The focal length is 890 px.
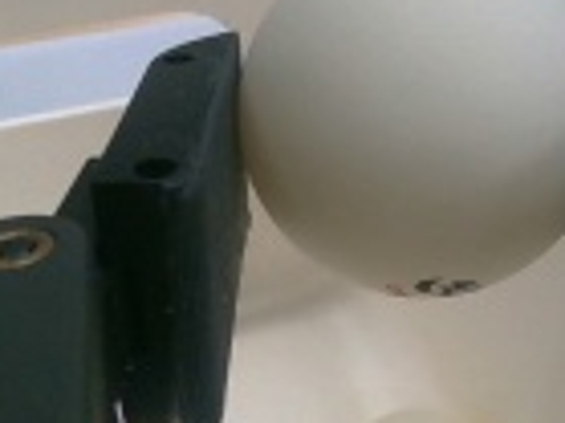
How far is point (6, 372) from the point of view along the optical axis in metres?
0.07

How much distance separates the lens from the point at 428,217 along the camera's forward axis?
10.0cm

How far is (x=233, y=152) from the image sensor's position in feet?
0.35

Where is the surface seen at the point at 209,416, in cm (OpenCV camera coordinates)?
(-0.7, 2.1, 9.1)

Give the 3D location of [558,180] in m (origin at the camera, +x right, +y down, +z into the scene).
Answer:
(0.033, -0.004, 0.101)

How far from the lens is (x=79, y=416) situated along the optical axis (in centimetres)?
6.1

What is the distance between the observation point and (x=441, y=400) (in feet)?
0.82

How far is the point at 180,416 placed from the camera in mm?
90

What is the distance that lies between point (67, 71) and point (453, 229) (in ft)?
0.87

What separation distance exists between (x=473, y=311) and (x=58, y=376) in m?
0.18

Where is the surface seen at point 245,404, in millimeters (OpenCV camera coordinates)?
(-10, 57, 263)

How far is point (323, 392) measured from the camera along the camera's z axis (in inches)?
10.41

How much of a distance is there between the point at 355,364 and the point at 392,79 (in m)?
0.18

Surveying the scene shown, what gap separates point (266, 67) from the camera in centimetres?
10.5

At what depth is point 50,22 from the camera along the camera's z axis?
0.19 metres

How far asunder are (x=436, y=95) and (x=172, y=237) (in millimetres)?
34

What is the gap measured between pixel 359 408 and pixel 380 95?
0.18 m
